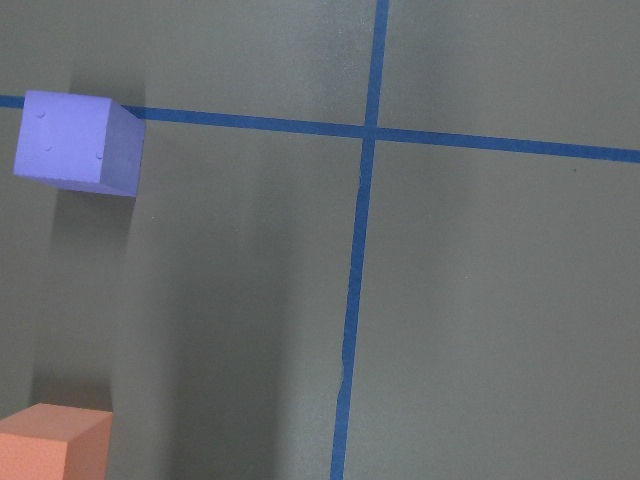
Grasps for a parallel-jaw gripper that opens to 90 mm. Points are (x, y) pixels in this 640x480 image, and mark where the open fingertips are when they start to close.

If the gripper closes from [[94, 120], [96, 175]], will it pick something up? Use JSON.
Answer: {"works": false, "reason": "too_narrow"}

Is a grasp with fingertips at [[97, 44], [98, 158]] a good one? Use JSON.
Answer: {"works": false, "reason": "finger_hits_object"}

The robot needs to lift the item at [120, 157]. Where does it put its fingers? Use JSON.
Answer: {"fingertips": [[93, 206], [96, 90]]}

